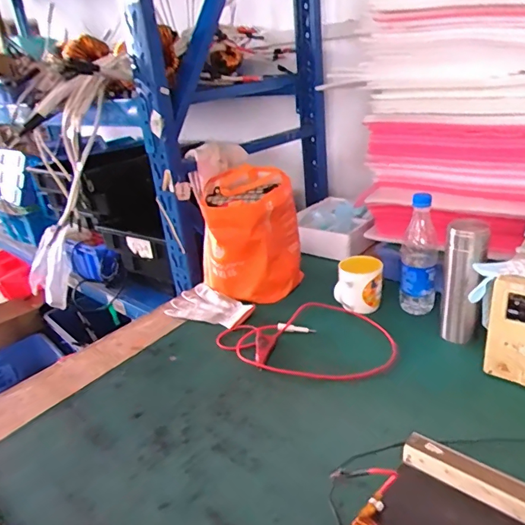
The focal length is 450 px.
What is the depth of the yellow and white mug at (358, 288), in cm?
88.1
